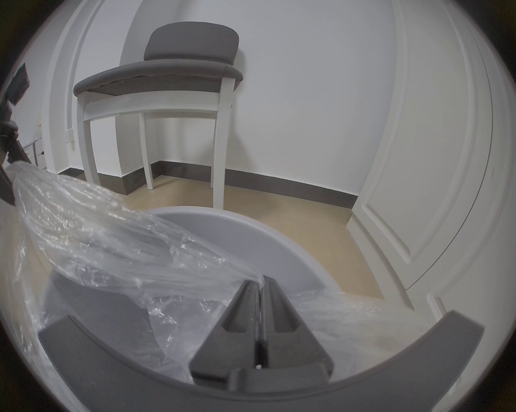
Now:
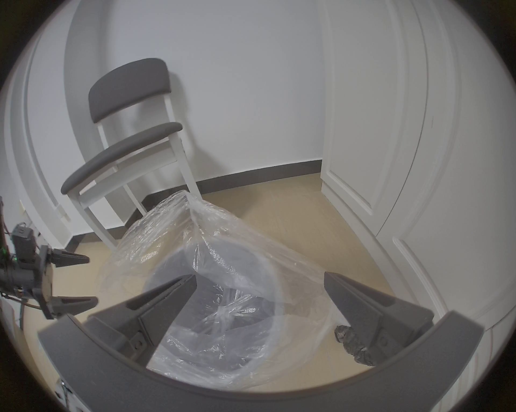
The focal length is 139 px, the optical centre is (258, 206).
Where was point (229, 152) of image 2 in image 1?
[265, 150]
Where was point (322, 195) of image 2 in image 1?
[347, 231]
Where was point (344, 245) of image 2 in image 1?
[364, 293]
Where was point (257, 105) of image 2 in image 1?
[312, 115]
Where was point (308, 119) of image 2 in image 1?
[355, 149]
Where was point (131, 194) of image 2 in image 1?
[144, 146]
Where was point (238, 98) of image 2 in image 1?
[296, 100]
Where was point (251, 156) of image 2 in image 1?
[285, 164]
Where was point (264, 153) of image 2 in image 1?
[299, 166]
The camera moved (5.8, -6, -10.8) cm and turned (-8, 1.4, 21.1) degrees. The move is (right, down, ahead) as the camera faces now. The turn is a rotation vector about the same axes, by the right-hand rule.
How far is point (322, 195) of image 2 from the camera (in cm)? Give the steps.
Match in image 1: (347, 231)
Lens distortion: too large to triangulate
Estimated depth ≈ 68.8 cm
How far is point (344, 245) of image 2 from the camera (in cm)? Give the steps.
Match in image 1: (364, 293)
Lens distortion: too large to triangulate
Estimated depth ≈ 45.1 cm
